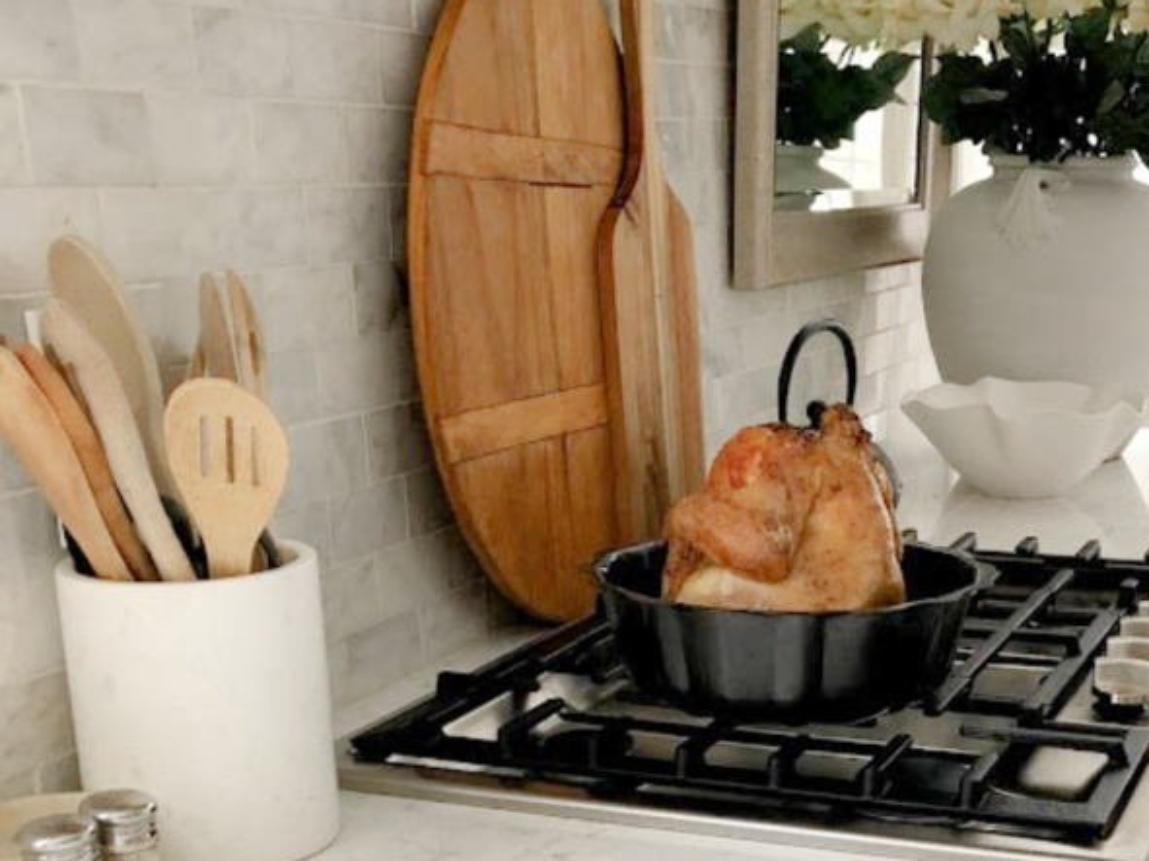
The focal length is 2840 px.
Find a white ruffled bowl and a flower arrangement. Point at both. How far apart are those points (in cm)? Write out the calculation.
White ruffled bowl: pixel (1021, 434), depth ≈ 270.7 cm
Flower arrangement: pixel (1076, 41), depth ≈ 285.4 cm
Difference across the image ≈ 41.8 cm
Depth difference = 285.4 − 270.7 = 14.7 cm
Total distance = √(difference across the image² + depth difference²) = √(41.8² + 14.7²) = 44.3 cm
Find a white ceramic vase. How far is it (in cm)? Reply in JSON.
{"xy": [1060, 276], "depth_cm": 289.9}
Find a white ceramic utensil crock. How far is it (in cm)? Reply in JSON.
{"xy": [208, 710], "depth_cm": 180.5}
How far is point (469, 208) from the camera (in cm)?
214.4
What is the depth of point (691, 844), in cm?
188.6
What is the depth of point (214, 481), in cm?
178.7
